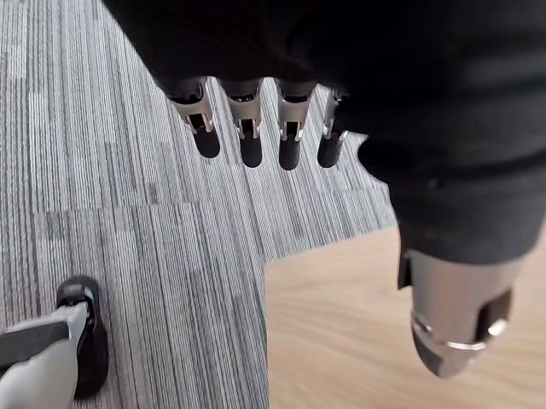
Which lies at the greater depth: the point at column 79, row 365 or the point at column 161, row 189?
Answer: the point at column 161, row 189
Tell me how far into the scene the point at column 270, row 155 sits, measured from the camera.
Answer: around 729 millimetres
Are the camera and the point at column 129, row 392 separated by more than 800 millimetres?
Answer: no
